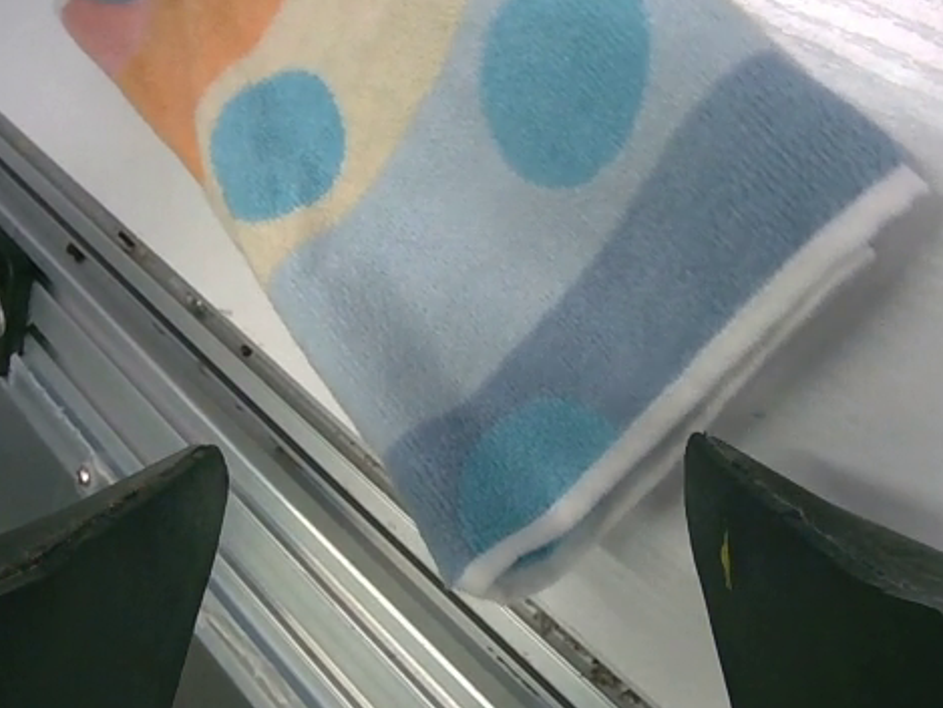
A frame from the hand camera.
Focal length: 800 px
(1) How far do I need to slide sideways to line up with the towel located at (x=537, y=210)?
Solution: right: 19 mm
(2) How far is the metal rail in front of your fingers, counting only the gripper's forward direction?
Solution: about 59 mm
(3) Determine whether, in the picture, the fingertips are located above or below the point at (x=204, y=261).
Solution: below
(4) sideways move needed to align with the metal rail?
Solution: left: 85 mm
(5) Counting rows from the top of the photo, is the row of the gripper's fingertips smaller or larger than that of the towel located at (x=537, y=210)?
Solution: larger
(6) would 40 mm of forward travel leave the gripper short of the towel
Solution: yep
